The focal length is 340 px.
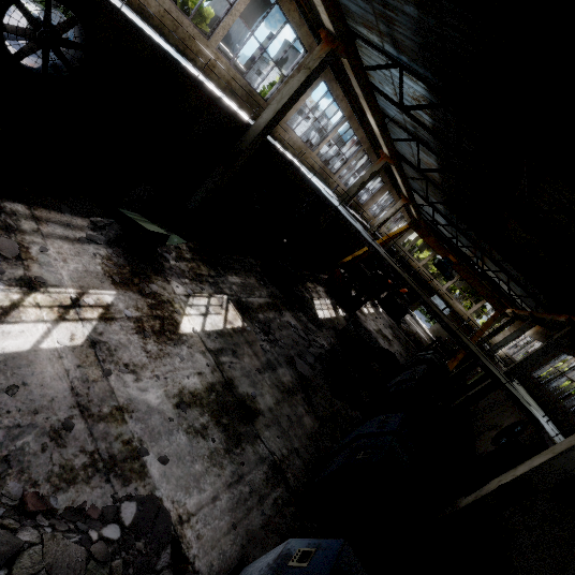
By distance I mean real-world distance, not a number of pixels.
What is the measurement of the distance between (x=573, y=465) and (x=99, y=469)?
9.36 m

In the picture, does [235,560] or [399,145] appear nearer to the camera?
[235,560]

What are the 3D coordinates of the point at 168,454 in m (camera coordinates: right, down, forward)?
(-1.90, 2.64, 5.55)

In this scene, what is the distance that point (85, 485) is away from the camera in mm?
4372

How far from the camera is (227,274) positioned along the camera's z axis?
1191 centimetres

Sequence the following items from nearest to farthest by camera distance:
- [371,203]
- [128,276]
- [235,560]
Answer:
[235,560], [128,276], [371,203]

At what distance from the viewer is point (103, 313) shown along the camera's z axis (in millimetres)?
6463

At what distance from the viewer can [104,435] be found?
4970 mm

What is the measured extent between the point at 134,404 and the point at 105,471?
3.76 feet

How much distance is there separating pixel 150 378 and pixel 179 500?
2060mm

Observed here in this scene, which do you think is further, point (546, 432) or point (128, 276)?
point (546, 432)

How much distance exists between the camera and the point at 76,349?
18.2 ft

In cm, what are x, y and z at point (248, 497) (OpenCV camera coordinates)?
(-70, 363, 618)

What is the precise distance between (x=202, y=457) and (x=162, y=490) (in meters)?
0.97

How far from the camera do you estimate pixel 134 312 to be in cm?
712

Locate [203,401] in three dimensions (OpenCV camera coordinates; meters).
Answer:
(-1.69, 2.25, 6.89)

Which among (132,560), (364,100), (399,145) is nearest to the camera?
(132,560)

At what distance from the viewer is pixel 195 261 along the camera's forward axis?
10.8m

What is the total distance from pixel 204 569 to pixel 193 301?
18.5ft

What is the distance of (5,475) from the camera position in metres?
3.83

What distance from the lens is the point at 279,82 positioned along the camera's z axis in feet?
47.9

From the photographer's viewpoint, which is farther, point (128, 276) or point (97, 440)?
point (128, 276)

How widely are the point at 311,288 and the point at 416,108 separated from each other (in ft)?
31.5
